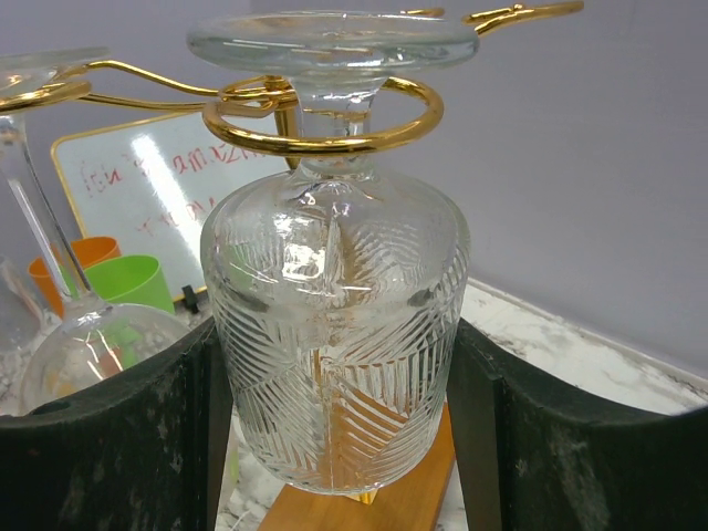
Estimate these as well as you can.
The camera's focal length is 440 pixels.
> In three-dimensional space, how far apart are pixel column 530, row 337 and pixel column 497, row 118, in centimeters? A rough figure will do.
~26cm
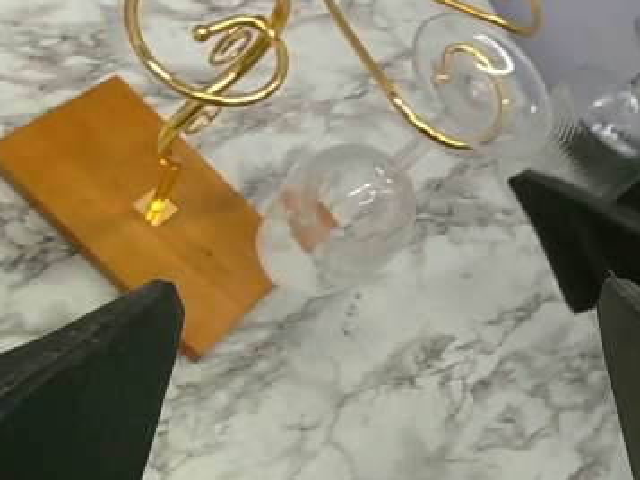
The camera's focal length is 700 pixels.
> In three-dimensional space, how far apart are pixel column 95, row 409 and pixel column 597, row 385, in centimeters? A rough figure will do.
~66cm
